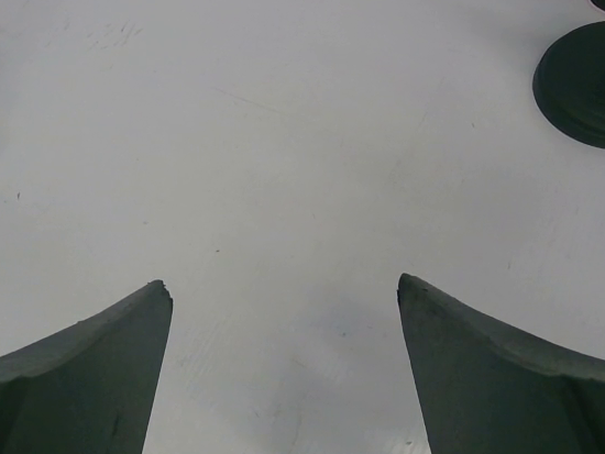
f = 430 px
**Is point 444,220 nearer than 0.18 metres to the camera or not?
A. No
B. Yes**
A

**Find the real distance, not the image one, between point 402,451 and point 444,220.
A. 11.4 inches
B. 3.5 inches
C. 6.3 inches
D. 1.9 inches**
C

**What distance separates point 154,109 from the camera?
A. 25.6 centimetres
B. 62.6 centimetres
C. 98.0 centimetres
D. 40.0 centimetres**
D

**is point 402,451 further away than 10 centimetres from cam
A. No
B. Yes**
B

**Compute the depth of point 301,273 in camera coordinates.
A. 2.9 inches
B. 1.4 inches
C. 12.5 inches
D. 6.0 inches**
C

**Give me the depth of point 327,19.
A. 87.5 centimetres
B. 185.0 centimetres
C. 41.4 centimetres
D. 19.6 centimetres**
C

